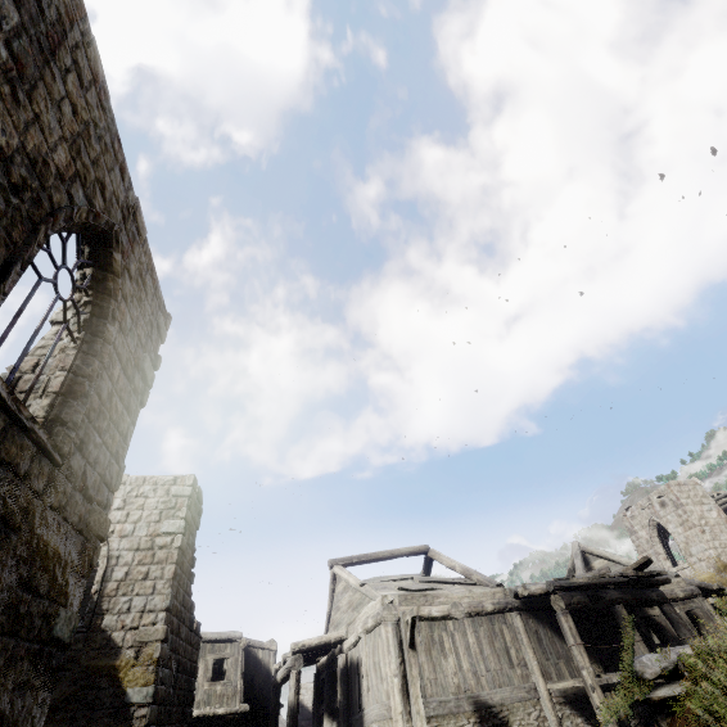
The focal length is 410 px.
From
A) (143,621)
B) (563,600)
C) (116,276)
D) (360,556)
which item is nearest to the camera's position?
(116,276)

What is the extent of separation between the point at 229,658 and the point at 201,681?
158cm

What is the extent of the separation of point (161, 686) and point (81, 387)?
1015cm

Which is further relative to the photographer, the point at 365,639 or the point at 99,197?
the point at 365,639

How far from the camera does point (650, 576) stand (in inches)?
573

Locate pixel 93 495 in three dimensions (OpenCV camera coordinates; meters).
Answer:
(-3.87, 1.89, 5.65)

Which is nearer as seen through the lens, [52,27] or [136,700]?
[52,27]

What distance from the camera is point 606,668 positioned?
47.4 ft

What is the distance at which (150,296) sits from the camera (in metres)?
7.77

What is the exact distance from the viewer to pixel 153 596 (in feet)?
37.3

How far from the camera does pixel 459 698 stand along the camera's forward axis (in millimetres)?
12307

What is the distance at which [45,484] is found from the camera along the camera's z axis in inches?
177

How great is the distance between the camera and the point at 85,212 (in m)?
5.10

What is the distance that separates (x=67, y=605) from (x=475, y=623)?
13337 millimetres

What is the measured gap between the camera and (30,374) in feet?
23.1

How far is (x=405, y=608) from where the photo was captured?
13.8 metres

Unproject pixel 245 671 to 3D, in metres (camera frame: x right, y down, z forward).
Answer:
(-6.44, 16.77, 21.69)

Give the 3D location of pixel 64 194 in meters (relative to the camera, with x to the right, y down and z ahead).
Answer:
(-3.52, -1.97, 4.71)

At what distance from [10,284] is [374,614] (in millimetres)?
14416

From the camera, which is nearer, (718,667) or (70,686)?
(718,667)

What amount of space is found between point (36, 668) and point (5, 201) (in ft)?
16.5

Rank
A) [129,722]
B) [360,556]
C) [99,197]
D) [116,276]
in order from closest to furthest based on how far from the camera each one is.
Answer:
[99,197]
[116,276]
[129,722]
[360,556]

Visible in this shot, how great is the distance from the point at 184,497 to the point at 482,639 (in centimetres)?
1110
